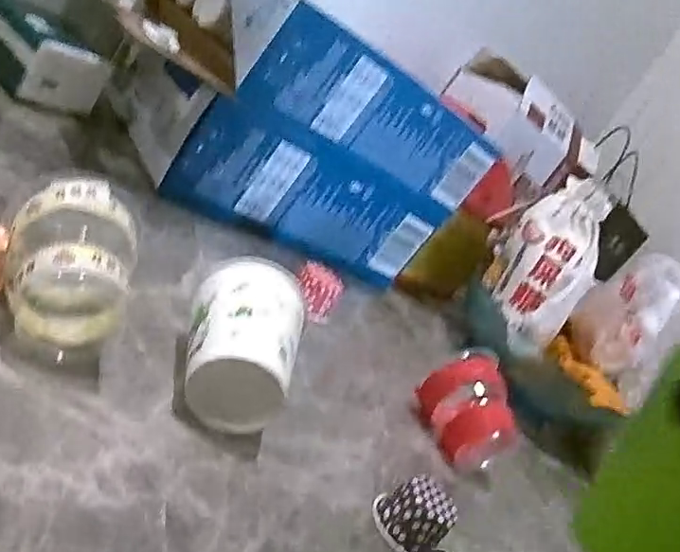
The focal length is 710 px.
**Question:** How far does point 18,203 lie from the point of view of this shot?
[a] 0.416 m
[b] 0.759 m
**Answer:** [a] 0.416 m

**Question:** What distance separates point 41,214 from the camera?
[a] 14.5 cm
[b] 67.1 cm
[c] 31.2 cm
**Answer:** [c] 31.2 cm

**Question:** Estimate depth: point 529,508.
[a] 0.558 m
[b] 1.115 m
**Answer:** [a] 0.558 m

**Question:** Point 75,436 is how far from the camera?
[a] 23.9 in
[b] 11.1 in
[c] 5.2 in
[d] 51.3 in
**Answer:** [b] 11.1 in

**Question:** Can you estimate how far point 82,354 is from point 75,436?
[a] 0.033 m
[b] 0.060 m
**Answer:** [b] 0.060 m

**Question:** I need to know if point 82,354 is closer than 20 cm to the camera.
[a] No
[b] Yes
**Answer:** [a] No

